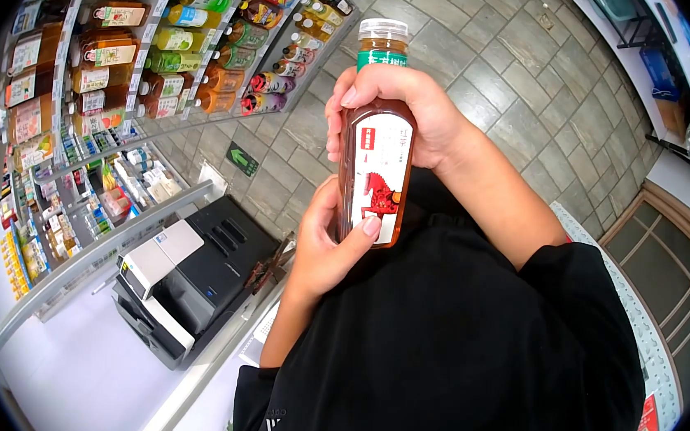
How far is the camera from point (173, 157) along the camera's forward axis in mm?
1840

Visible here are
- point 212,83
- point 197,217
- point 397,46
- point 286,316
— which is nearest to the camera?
point 397,46

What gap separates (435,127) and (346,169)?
7.9cm

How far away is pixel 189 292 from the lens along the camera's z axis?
1.21 metres

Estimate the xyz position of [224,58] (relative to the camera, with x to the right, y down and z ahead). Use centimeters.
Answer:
(-44.8, -57.6, 72.6)

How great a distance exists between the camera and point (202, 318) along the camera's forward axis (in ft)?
4.07

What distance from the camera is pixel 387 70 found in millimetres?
150

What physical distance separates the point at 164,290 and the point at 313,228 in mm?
1629

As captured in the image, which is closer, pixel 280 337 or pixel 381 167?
pixel 381 167

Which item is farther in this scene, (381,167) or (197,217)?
(197,217)

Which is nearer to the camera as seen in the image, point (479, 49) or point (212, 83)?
point (212, 83)

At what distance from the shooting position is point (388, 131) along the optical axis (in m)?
0.18

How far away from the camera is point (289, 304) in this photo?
0.28m

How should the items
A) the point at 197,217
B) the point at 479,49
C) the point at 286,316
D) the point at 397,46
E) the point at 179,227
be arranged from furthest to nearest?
the point at 197,217 > the point at 179,227 > the point at 479,49 > the point at 286,316 > the point at 397,46

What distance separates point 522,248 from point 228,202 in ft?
6.01

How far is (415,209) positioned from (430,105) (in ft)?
0.60

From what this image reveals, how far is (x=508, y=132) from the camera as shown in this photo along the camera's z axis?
106.5cm

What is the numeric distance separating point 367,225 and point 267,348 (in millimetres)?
265

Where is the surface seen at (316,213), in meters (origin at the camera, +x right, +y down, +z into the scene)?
(-0.029, -0.002, 0.255)

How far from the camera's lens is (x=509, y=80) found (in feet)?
3.13

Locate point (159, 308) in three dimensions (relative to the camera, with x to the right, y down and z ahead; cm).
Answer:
(-98.8, 49.5, 101.3)

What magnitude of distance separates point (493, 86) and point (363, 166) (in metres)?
1.25

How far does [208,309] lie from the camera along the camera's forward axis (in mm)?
1216
